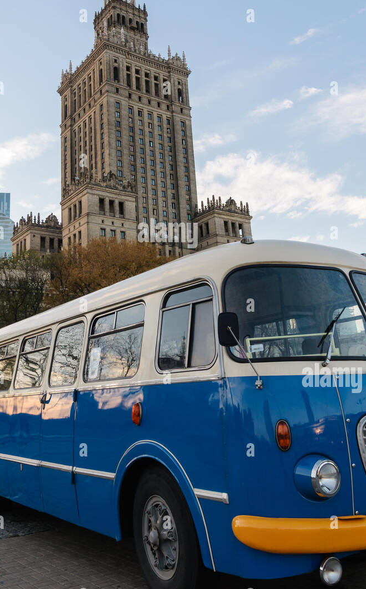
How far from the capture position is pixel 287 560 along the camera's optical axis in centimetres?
394

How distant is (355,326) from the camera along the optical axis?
15.5 feet

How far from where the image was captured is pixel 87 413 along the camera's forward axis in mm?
6039

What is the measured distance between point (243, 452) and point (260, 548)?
24.9 inches

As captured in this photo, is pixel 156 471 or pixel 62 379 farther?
pixel 62 379

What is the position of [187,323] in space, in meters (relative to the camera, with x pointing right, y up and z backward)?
(0.04, -0.25, -4.85)

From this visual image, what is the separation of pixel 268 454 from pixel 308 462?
0.94 ft

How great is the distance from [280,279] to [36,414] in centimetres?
417

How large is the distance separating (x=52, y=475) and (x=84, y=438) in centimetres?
106

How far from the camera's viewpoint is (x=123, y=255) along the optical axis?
46.8 metres

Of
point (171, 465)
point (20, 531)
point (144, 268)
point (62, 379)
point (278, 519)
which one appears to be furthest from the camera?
point (144, 268)

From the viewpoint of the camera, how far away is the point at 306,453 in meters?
3.98

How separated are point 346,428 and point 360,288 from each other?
4.78 feet

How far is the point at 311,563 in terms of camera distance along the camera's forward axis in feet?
13.0

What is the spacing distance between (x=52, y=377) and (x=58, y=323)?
695mm

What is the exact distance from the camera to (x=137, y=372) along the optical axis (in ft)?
17.5

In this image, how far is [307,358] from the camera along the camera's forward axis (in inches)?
169

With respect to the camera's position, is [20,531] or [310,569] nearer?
[310,569]

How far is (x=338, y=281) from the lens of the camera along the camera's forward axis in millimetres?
4938

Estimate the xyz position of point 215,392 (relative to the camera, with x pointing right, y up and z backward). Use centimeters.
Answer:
(25, -76, -428)

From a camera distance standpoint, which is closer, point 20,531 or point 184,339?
point 184,339

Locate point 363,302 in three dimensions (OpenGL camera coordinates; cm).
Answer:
(163, -7, -496)

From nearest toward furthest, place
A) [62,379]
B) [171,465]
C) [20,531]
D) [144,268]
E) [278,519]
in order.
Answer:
[278,519], [171,465], [62,379], [20,531], [144,268]
